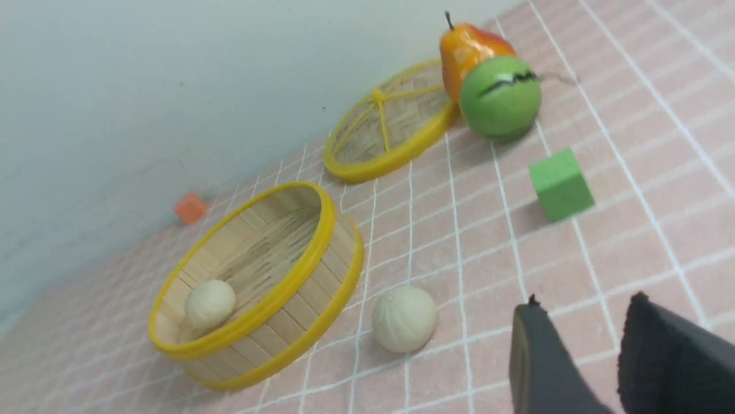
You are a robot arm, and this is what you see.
**Question:** Point (544, 332) is how far from the camera? No need to be exact.
**Answer:** 10 cm

**Question:** Estimate the distance between the camera and point (360, 209). No need to be exact.
**Answer:** 60 cm

**Question:** Which is farther away in this picture, point (115, 81) or point (170, 379)?
**Answer:** Point (115, 81)

**Question:** Which has the larger distance to the camera, point (336, 132) or point (465, 83)?
**Answer:** Point (336, 132)

**Question:** Tell me the distance from the viewpoint to point (648, 152). No need to be exact.
**Answer:** 40 cm

**Question:** Say how far point (648, 152) is from point (170, 379). No need to be exact.
**Answer:** 52 cm

**Question:** Measure the straight-line distance from point (544, 332) to point (465, 83). No need to be exact.
**Answer:** 42 cm

